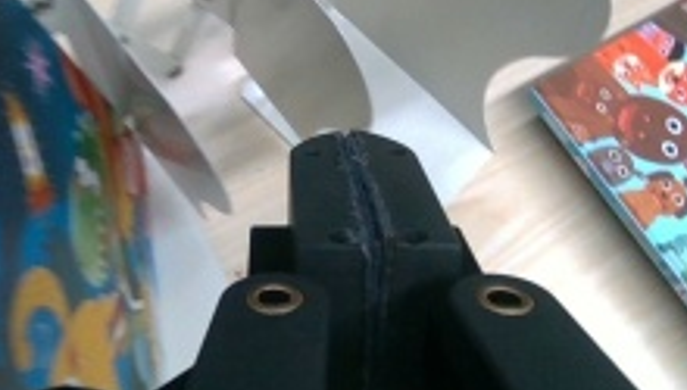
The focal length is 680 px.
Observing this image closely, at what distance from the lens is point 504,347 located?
0.222 ft

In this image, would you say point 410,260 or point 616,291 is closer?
point 410,260

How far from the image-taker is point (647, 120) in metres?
0.400

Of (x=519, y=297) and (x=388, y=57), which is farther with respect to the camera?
(x=388, y=57)

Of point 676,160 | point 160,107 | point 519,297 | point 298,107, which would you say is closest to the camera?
point 519,297

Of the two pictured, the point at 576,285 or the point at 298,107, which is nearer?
the point at 298,107

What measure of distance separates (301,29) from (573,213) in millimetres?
213

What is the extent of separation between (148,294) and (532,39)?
22.8 centimetres

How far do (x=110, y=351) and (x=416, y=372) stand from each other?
8.24 inches

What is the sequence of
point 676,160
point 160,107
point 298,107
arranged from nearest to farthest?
point 160,107
point 298,107
point 676,160

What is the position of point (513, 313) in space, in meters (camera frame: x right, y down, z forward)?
(0.018, 0.012, 0.074)

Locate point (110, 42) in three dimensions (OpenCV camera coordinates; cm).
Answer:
(-9.0, -5.9, 25.3)

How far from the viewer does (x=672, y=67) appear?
41.4cm

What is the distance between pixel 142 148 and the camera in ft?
1.242

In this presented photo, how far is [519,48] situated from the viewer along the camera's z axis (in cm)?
33.1

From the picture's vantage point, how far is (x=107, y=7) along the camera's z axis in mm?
409

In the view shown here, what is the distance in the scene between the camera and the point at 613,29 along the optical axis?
455 millimetres

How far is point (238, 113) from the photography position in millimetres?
400

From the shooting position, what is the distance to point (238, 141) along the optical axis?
1.296ft

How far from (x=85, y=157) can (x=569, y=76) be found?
10.85 inches

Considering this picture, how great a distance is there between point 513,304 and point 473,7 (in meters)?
0.278

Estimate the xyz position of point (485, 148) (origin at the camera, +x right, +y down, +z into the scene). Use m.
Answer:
(0.084, -0.029, 0.415)

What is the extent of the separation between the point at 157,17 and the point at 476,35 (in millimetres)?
196
